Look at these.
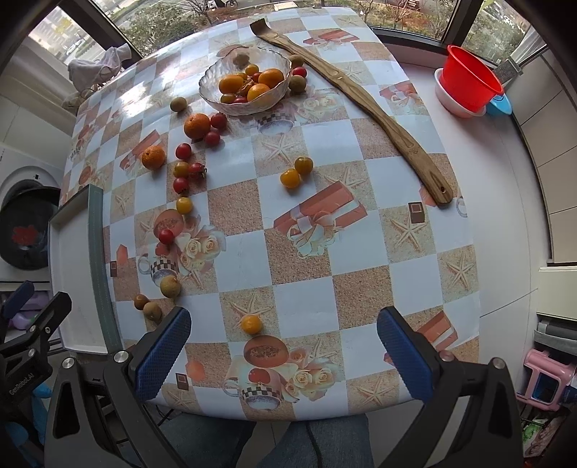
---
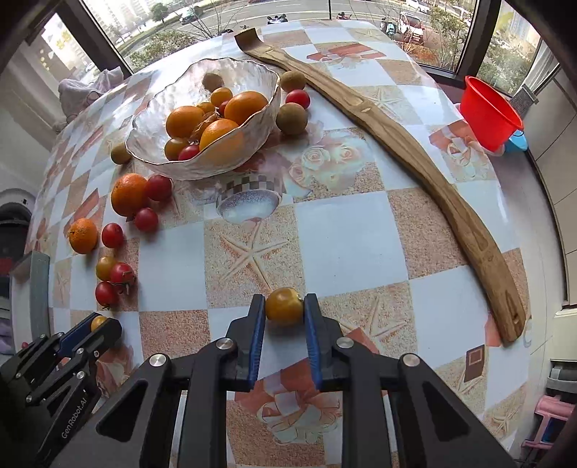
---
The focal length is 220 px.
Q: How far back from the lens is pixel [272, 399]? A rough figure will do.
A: 12 cm
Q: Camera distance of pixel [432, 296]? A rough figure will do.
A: 12 cm
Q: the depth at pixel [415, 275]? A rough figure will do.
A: 12 cm
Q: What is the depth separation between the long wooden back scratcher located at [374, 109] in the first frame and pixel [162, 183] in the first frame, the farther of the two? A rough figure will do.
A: 4 cm
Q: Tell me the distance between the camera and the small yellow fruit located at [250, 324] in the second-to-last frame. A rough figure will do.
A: 23 cm
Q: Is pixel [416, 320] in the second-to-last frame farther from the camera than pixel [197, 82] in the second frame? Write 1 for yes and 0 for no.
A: 1
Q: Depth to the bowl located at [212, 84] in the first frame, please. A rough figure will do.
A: 25 cm
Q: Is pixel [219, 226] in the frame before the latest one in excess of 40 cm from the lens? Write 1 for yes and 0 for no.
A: 0
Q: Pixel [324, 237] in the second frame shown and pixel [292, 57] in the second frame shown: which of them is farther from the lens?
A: pixel [292, 57] in the second frame shown
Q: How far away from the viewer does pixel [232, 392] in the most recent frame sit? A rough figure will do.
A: 12 cm
